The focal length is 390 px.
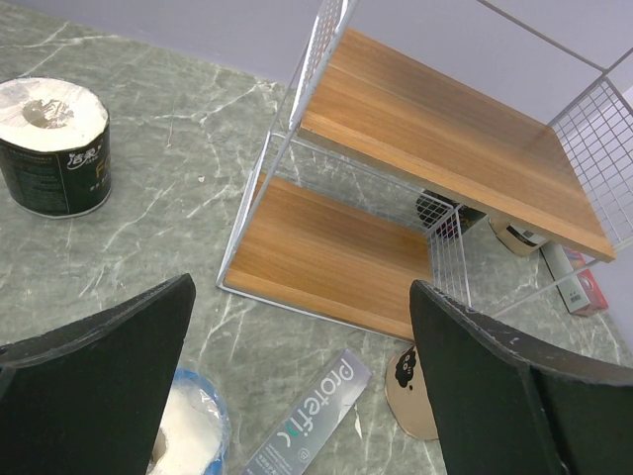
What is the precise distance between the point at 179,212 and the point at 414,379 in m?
0.338

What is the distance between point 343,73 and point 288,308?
0.268m

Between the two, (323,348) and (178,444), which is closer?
(178,444)

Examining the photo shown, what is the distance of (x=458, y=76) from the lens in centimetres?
77.5

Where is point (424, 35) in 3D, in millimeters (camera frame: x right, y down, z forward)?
(198, -370, 694)

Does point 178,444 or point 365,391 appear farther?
point 365,391

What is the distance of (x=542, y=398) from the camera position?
0.204 ft

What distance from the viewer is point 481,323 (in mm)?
98

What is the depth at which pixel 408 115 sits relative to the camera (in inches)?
12.87

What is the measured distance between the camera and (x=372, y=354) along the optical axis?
47.9 cm

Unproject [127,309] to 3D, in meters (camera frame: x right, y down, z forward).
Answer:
(-0.052, 0.019, 0.106)

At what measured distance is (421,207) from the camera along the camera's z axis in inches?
26.41

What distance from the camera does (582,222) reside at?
340 mm

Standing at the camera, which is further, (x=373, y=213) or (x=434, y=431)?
(x=373, y=213)

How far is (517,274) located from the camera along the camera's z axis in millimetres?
695

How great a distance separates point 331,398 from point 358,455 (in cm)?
7.7

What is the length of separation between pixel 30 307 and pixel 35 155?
140mm
